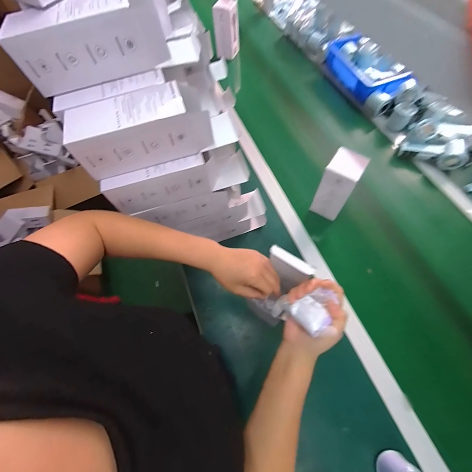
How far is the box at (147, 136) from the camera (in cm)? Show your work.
Endpoints: (67, 149), (208, 111)
Physical size ≈ 21.8 cm
Apparent size = √((208 - 67)² + (149 - 111)²) = 146 px
Focal length ≈ 230 px
Depth = focal length × physical size / apparent size = 230 × 21.8 / 146 = 34.3 cm
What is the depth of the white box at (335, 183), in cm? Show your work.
Endpoints: (354, 152), (318, 215)
Physical size ≈ 17.7 cm
Apparent size = √((354 - 318)² + (215 - 152)²) = 73 px
Depth = focal length × physical size / apparent size = 230 × 17.7 / 73 = 55.8 cm
